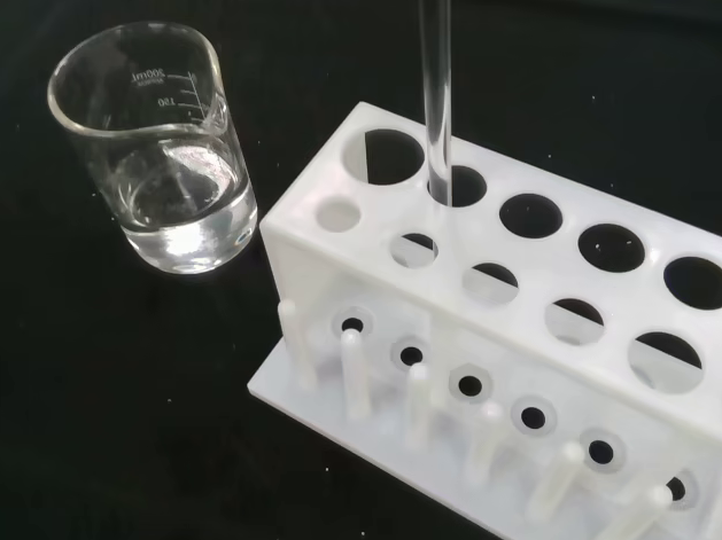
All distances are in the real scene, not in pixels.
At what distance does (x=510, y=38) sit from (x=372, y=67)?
0.086 m

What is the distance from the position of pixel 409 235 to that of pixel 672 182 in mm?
183

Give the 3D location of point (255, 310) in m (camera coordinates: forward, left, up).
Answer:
(0.330, 0.050, -0.019)

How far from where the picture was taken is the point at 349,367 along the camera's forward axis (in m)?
0.254

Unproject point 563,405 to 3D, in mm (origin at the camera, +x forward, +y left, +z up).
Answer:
(289, -83, -56)

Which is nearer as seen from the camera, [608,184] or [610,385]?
[610,385]

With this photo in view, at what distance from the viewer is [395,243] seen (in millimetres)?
241

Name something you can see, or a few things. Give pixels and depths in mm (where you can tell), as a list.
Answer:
- white test tube rack (530, 338): 215 mm
- beaker (154, 145)
- glass rod (437, 98)

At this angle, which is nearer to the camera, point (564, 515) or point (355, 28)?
point (564, 515)

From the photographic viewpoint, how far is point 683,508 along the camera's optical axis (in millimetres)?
266

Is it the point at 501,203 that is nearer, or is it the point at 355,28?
the point at 501,203

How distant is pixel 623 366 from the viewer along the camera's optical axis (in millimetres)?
208

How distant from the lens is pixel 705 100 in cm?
39.0

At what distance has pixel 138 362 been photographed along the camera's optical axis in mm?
318

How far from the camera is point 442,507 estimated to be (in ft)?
0.905

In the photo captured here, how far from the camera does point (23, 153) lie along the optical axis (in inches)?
15.50

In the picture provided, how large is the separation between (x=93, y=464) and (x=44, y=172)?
174 mm

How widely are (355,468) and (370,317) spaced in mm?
68
